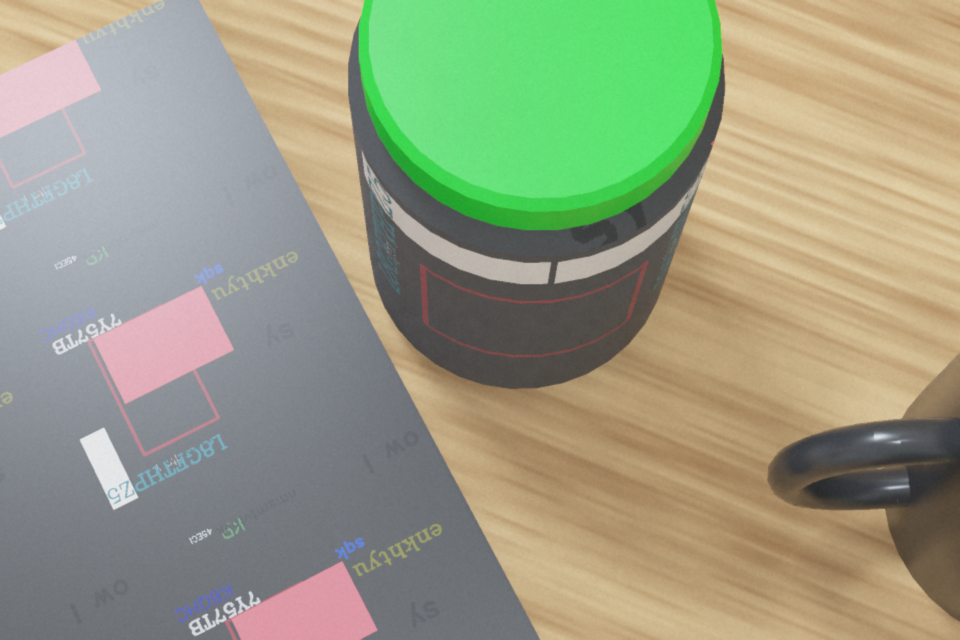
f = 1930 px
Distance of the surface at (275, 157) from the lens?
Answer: 0.494 m
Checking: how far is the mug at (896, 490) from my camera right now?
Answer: 0.457 m
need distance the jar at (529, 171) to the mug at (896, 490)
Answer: 0.146 m
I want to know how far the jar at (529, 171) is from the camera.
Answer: 0.363 m
